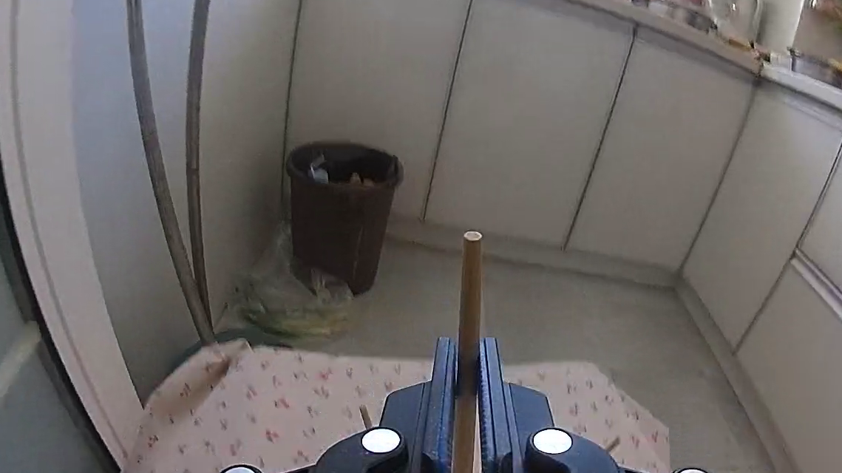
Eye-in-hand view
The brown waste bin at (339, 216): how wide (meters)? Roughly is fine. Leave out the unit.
0.22

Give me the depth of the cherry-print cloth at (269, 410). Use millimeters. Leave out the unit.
439

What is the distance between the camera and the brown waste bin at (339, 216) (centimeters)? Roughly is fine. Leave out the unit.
91

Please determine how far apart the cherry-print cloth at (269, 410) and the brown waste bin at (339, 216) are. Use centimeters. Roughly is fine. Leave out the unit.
52

